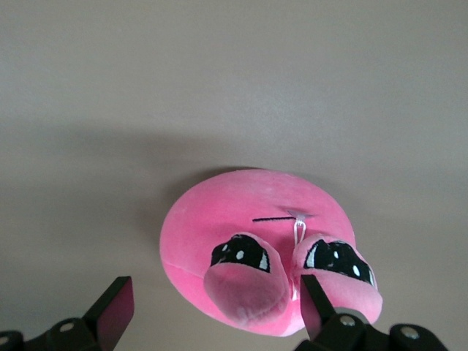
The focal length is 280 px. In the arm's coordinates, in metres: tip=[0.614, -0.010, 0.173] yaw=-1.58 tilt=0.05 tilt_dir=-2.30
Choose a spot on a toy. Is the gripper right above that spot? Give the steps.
Toy: pixel (247, 230)
Going straight down, the gripper lands at: (217, 266)
Offset right in the picture ≈ 0.023 m
Offset up in the picture ≈ 0.009 m
Picture right, in the arm's axes = (cos(yaw), sin(yaw)) = (cos(-1.58), sin(-1.58)) = (-0.009, -1.000)
Picture up, in the arm's axes = (-sin(yaw), cos(yaw)) = (1.000, -0.009)
Move = offset right * picture right + offset up * picture up = 0.023 * (-0.009, -1.000) + 0.009 * (1.000, -0.009) = (0.009, -0.023) m
New position = tip + move = (0.614, -0.010) + (0.009, -0.023) = (0.623, -0.033) m
Distance to move = sqrt(0.009^2 + (-0.023)^2) = 0.025 m
Lined up (within 0.02 m)? 0.025 >= 0.02, so no
